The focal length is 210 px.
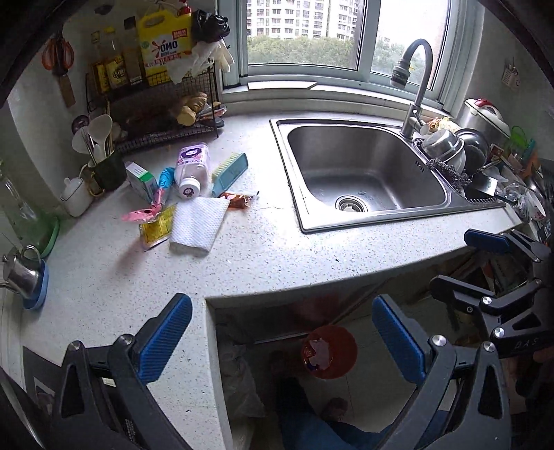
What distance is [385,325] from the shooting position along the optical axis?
0.087m

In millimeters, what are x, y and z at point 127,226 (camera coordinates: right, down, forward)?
(-293, -9, 329)

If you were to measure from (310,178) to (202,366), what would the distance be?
0.623 meters

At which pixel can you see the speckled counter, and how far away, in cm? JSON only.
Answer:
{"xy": [270, 249], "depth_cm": 30.9}

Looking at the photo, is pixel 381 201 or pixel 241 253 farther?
pixel 381 201

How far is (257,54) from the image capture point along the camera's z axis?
0.530 m

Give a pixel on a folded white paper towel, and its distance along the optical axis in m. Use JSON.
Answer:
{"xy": [197, 221], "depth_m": 0.319}

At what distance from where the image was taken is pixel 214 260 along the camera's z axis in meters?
0.296

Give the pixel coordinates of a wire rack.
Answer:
(155,104)

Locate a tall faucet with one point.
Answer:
(426, 74)

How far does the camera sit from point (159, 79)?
36.5 centimetres

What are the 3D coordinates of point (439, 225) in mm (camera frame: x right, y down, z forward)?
(330, -11, 344)

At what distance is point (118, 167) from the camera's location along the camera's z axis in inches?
14.85

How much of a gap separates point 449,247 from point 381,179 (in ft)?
1.445

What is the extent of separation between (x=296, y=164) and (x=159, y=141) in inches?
15.01

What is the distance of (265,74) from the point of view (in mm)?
579

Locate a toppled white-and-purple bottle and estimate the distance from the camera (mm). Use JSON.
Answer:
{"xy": [191, 166], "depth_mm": 350}

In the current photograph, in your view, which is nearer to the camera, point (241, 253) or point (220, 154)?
point (241, 253)

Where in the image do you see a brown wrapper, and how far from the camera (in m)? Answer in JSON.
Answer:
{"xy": [238, 200], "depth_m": 0.353}

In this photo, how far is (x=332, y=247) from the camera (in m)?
0.312

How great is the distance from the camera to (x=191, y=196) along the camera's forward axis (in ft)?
1.146

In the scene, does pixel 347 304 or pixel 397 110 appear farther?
pixel 397 110

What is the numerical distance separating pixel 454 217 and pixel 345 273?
0.329 metres
